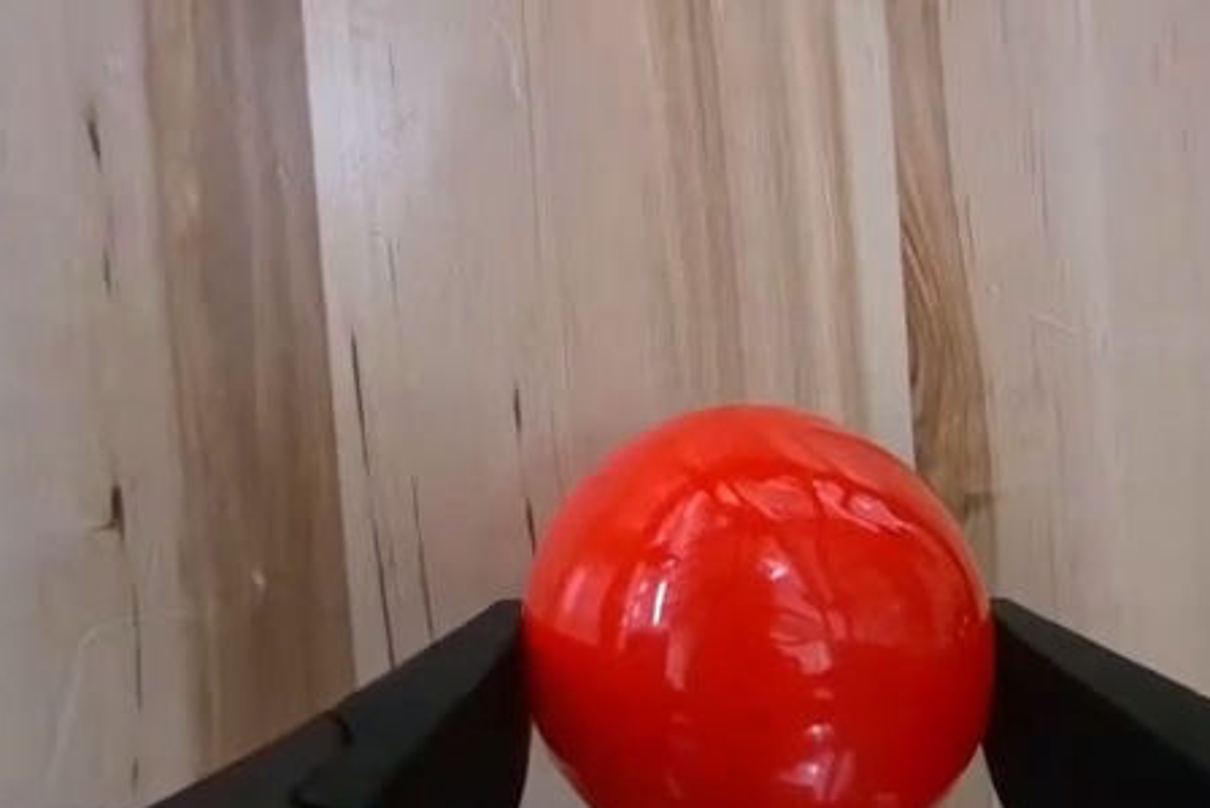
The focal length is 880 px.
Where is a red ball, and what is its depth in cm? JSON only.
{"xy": [765, 649], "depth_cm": 8.8}
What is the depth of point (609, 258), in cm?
13.3
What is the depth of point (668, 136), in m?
0.137
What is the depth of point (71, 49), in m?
0.106
